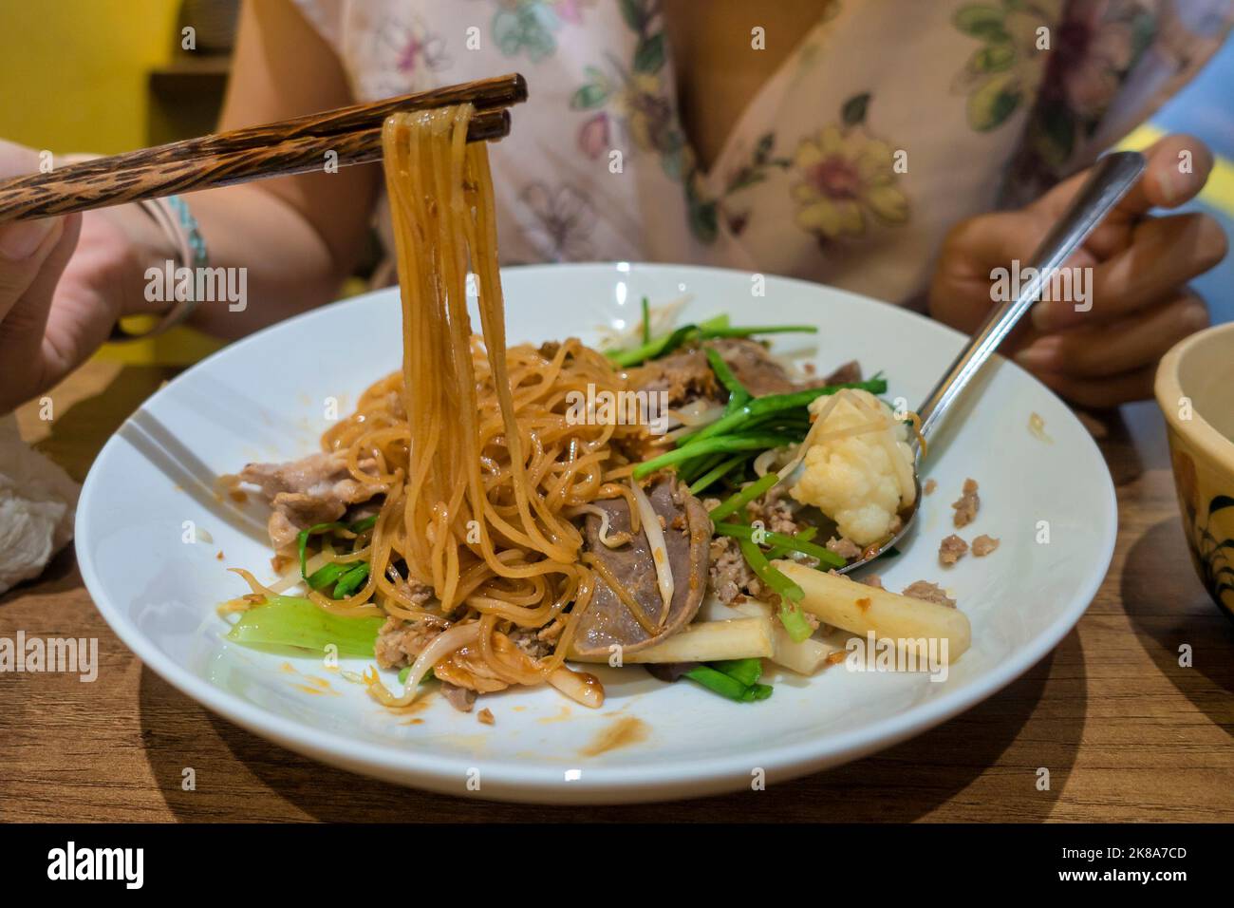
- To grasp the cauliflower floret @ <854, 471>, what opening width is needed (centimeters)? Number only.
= 3.7
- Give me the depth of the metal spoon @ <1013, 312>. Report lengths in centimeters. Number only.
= 29.8
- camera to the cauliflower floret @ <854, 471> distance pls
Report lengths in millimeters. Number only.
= 265
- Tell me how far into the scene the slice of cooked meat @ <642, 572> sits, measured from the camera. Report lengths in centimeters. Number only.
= 26.0
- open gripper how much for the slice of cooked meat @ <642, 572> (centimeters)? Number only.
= 3.1
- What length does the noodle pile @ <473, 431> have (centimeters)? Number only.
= 13.6
